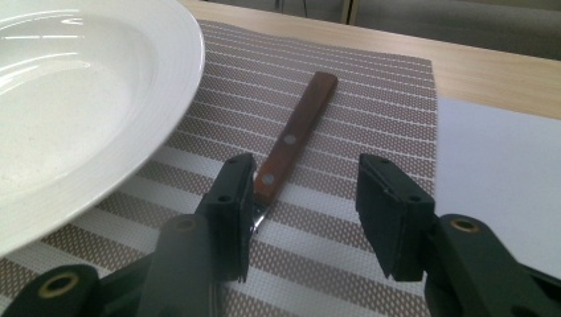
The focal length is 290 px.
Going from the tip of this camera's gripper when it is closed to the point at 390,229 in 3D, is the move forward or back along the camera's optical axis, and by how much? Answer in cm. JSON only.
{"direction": "back", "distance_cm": 3.7}

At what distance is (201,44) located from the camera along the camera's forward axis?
0.515ft

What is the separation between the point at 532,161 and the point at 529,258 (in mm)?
57

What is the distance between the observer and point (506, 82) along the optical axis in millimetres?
211

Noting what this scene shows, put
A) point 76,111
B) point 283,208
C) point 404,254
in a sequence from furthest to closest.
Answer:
point 76,111 → point 283,208 → point 404,254

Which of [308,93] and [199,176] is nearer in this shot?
[199,176]

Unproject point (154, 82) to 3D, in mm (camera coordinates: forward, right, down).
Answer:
(155, -68, -41)

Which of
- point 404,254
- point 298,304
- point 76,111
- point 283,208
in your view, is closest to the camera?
point 404,254

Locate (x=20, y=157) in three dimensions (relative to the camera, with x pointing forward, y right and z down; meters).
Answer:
(0.152, -0.138, 0.000)

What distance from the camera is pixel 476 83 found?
0.691ft

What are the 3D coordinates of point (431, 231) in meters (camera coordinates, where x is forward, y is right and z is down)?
(0.071, 0.038, 0.018)

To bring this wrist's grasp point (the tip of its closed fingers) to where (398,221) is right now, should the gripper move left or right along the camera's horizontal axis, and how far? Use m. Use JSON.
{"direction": "right", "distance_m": 0.021}

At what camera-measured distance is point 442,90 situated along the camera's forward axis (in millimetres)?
205

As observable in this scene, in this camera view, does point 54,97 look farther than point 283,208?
Yes

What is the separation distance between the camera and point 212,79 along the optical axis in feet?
0.640

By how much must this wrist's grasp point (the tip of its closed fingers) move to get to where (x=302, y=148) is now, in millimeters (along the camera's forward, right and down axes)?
(46, 3, -12)

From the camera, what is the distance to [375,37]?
0.836 feet

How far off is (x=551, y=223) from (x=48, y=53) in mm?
312

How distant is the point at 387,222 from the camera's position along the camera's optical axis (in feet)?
0.255

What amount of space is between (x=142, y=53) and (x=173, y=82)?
5.2 centimetres

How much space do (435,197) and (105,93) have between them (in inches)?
7.83

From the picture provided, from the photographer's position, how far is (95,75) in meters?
0.188

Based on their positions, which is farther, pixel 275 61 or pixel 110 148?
pixel 275 61

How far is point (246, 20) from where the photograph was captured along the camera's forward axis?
0.273 meters

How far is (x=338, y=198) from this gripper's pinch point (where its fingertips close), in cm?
3.7

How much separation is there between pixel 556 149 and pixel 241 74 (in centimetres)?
19.1

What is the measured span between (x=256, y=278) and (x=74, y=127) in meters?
0.135
